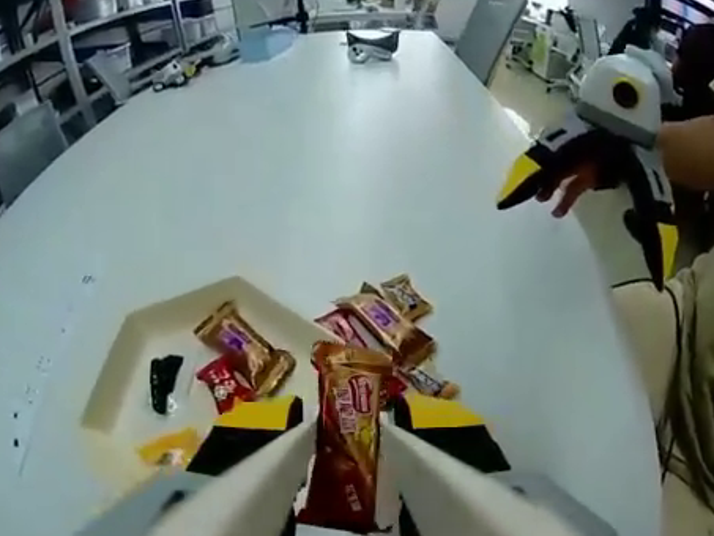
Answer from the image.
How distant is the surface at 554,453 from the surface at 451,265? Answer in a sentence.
The actual distance between the surface at 451,265 and the surface at 554,453 is close to 0.194 m.
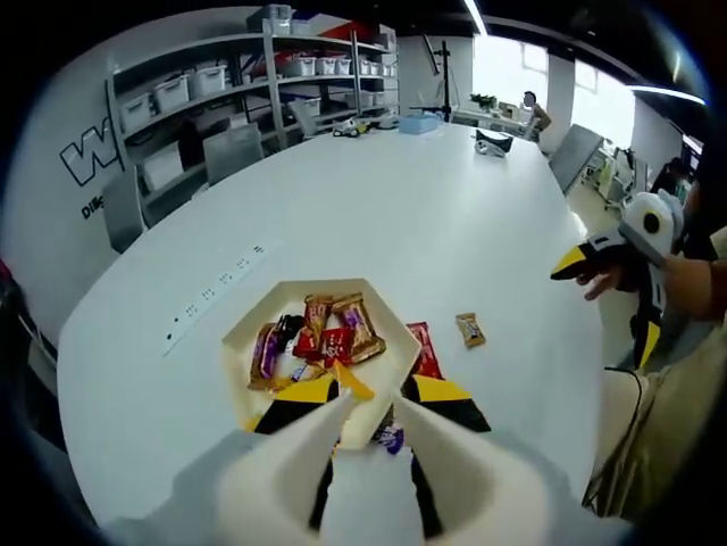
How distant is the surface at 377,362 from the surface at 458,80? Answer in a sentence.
The actual distance between the surface at 458,80 and the surface at 377,362 is close to 5.382 m.
